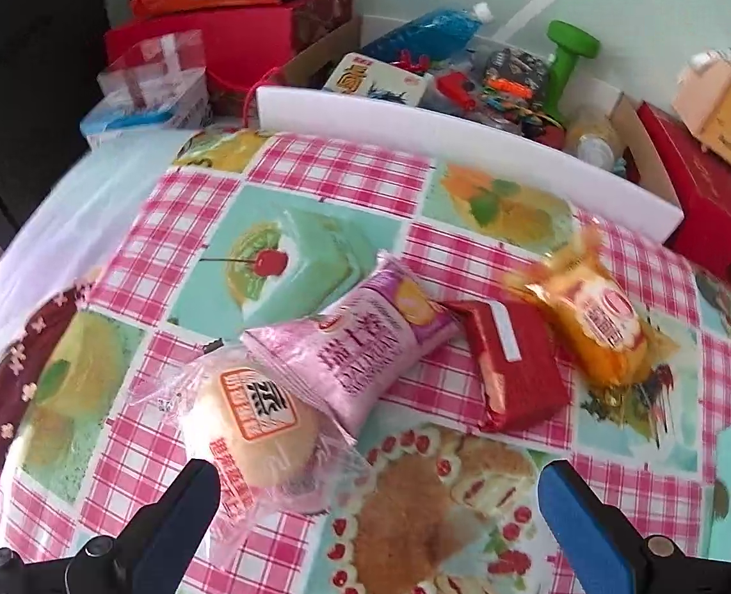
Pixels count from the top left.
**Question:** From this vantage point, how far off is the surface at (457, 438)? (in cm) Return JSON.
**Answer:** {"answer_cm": 18.8}

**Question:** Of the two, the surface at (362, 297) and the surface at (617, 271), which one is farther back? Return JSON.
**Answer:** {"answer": "surface at (617, 271)"}

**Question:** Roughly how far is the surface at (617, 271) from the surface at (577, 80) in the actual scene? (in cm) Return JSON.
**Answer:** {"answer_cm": 38.7}

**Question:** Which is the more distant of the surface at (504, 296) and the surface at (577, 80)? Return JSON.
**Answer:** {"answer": "surface at (577, 80)"}

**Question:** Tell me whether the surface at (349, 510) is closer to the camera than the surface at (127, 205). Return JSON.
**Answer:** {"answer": true}

